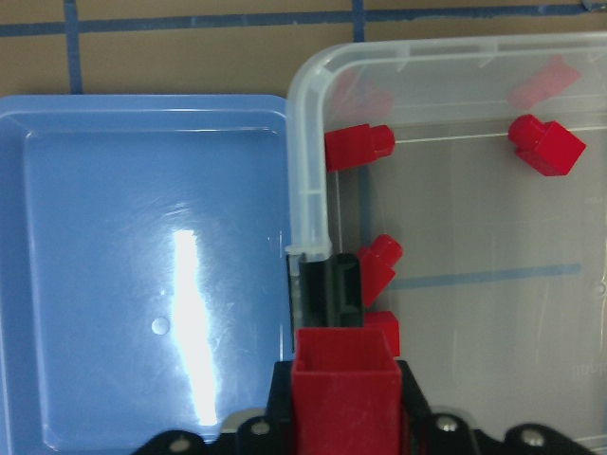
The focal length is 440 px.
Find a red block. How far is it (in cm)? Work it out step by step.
Position in the image: (346, 376)
Endpoints: (292, 391), (400, 391)
Span in the image = 400 - 292 = 108 px
Real span: about 3.2 cm
Depth = focal length * real span / span in the image = 440 * 3.2 / 108 = 13.0 cm
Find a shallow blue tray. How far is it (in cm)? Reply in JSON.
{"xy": [144, 209], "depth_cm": 38.0}
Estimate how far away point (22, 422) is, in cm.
37.5
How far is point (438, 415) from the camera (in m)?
0.115
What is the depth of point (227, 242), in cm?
38.9
